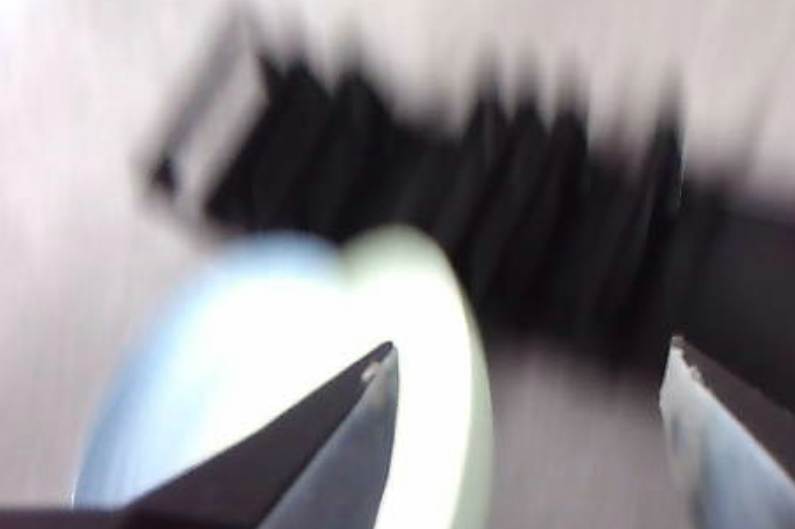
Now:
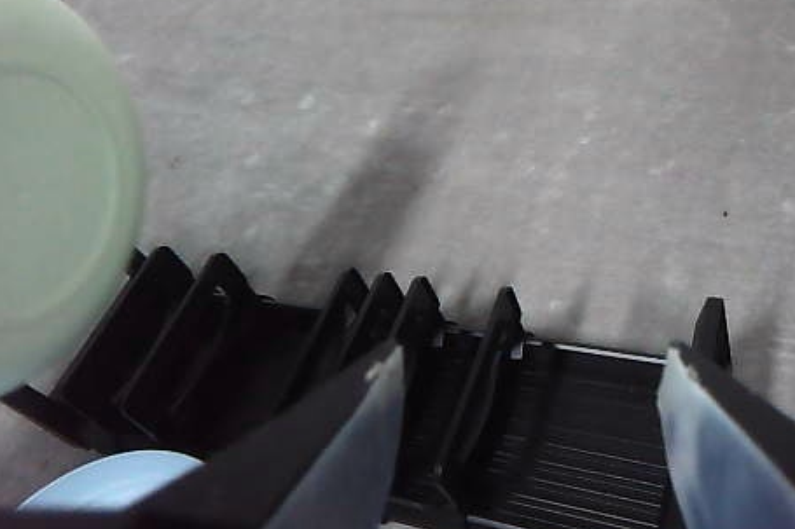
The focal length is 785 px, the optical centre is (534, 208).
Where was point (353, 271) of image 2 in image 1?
[492, 90]
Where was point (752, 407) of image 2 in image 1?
on the gripper
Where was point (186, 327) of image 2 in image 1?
[328, 147]
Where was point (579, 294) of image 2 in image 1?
[756, 128]
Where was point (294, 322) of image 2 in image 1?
[438, 146]
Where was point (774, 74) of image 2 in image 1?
out of view
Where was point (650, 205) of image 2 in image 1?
out of view
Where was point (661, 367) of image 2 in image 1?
out of view
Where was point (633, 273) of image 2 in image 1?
out of view
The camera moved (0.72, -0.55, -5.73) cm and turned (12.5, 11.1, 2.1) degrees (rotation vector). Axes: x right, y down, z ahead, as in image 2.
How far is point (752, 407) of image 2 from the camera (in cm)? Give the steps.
In image 1: it moves with the camera, so can't triangulate
Estimated depth ≈ 10.4 cm
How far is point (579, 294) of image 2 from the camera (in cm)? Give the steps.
In image 1: (756, 128)
Lens distortion: small
Without the rotation = (756, 128) rotated by (-12.5, -11.1, -2.1) degrees = (598, 295)
Shift in x = 598 − 579 = 19 px
Pixels from centre = 598 − 534 = 64 px
Depth = (focal length × move right − pixels from centre × move ahead) / shift = (785 × 0.72 − 64 × (-5.73)) / 19 = (565.2 − (-366.72)) / 19 = 931.92 / 19 = 49.0 cm
